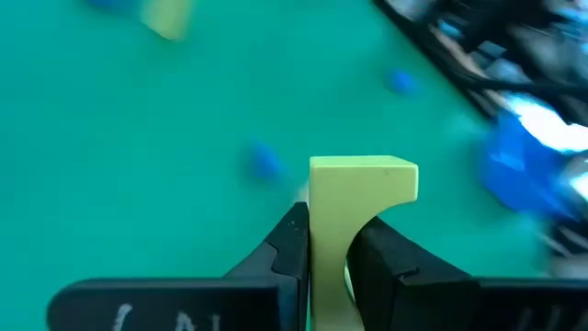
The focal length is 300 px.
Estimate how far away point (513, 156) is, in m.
0.41
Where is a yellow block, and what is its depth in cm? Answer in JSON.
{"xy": [166, 13], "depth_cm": 26.3}
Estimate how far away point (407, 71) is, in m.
0.48
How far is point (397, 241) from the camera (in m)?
0.07
